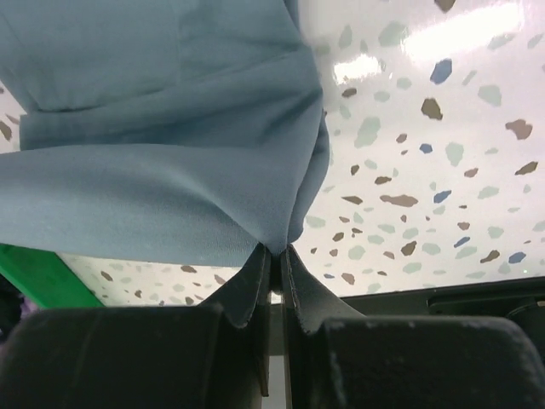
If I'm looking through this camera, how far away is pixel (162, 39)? About 9.1 in.
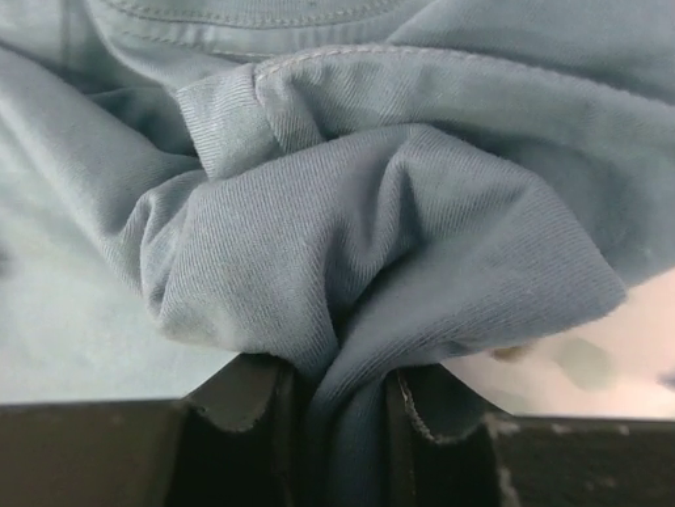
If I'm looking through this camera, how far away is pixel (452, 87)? About 4.0 in.
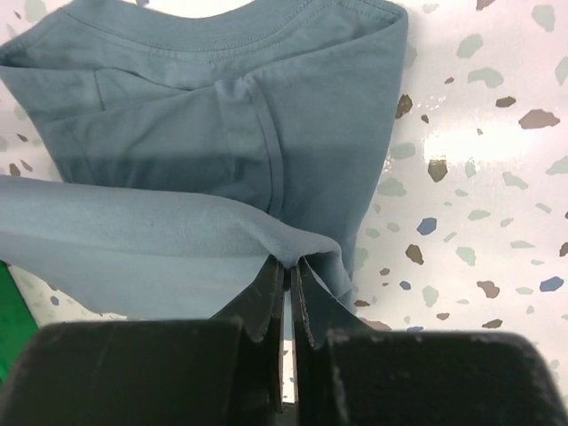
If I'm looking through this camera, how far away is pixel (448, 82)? About 8.3 in.
